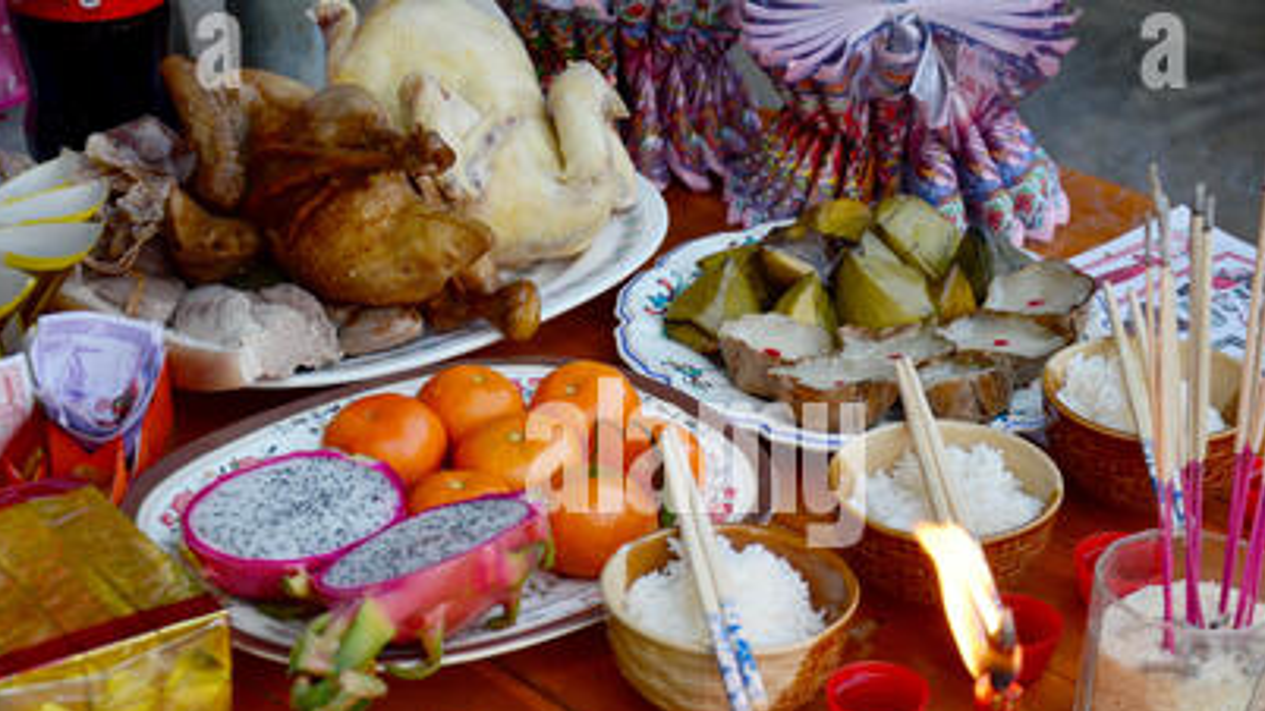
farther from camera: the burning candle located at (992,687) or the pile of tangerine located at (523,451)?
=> pile of tangerine
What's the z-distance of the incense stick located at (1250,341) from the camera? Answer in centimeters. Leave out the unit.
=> 105.7
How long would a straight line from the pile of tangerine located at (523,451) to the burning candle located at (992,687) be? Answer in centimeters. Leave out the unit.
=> 44.2
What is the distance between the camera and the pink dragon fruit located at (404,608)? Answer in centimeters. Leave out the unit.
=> 111.7
